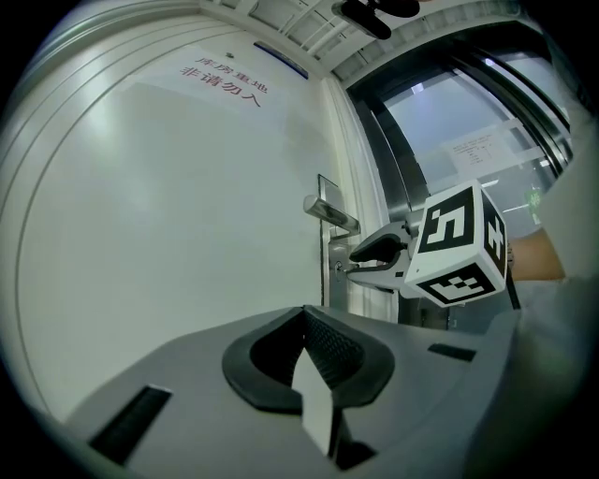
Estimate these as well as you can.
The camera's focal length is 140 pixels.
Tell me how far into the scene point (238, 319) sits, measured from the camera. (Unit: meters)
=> Roughly 0.138 m.
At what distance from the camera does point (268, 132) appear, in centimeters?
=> Roughly 22.0 cm.
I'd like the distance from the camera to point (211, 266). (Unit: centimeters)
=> Roughly 13.3 cm.
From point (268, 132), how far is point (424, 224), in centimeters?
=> Roughly 27.7 cm.
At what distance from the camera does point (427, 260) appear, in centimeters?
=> Roughly 8.6 cm.
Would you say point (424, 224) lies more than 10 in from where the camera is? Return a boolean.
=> False
